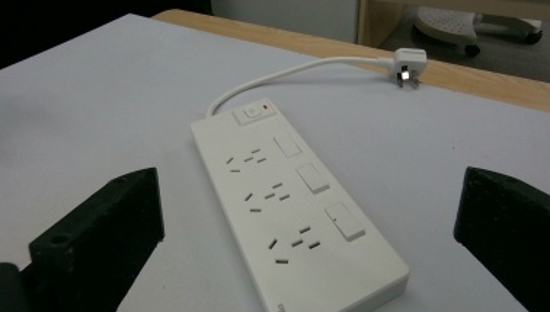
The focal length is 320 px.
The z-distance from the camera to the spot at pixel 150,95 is 39.9cm.
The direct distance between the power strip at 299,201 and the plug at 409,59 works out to 22.3cm.
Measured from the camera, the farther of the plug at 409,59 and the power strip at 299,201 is the plug.
